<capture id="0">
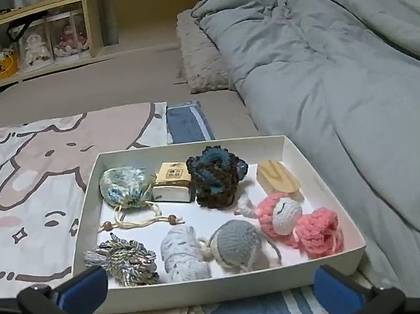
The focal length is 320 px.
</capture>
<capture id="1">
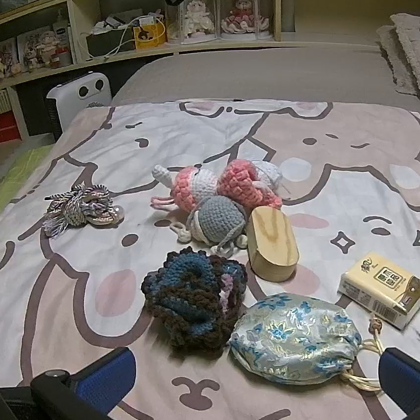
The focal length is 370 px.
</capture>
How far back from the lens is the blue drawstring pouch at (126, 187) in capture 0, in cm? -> The blue drawstring pouch at (126, 187) in capture 0 sits about 44.7 cm away.
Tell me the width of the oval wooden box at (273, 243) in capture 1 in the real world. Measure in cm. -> I'd say 5.0 cm.
